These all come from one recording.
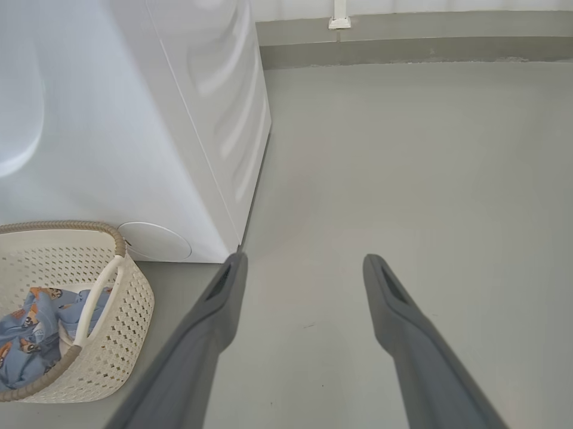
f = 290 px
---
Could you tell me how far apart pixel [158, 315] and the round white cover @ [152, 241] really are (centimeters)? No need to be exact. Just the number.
11

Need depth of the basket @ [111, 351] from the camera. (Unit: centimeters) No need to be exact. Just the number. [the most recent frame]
34

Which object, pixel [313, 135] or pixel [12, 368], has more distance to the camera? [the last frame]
pixel [313, 135]

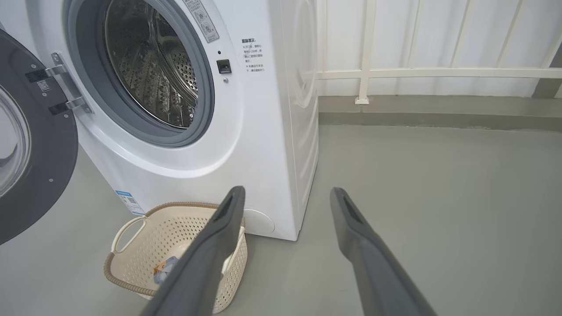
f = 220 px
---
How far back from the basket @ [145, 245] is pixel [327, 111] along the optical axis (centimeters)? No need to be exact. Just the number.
48

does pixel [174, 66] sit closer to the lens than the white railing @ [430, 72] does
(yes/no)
yes

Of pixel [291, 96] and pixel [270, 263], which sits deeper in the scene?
pixel [270, 263]

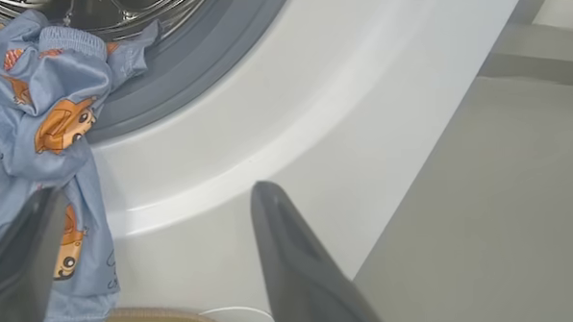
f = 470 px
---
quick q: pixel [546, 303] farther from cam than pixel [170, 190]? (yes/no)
yes

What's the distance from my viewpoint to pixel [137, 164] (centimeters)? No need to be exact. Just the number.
31

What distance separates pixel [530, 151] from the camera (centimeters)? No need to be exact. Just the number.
102

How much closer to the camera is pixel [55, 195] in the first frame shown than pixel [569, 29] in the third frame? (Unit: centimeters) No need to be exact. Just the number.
117

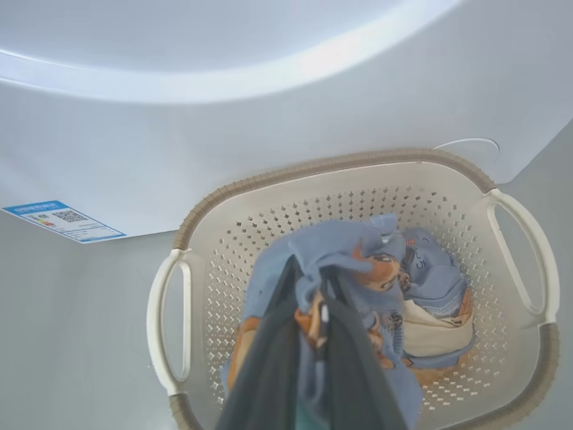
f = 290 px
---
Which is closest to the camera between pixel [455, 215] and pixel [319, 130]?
pixel [319, 130]

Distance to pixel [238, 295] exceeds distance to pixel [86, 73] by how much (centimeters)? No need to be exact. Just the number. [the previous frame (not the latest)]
17

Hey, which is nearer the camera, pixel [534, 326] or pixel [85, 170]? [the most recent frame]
pixel [534, 326]

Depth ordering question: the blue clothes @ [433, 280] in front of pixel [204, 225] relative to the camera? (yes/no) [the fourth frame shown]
yes

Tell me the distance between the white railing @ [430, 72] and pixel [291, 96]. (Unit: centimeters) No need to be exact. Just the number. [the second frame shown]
85

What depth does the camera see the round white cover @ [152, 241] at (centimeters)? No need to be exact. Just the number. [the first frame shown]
43

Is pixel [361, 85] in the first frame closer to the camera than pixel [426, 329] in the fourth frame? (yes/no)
no

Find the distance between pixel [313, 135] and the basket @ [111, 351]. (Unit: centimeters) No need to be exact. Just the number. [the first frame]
53

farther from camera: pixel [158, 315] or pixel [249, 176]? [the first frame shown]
pixel [249, 176]

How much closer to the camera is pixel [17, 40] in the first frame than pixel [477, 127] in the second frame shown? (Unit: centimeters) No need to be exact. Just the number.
63

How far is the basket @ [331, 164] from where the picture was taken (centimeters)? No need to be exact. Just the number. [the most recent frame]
27

